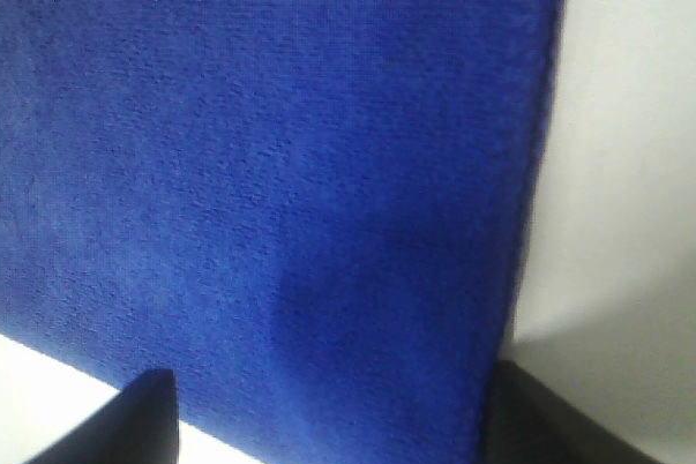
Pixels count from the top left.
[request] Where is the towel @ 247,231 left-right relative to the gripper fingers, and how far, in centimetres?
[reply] About 1.8 centimetres left.
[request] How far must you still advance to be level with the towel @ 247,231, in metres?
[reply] Estimated 0.023 metres.
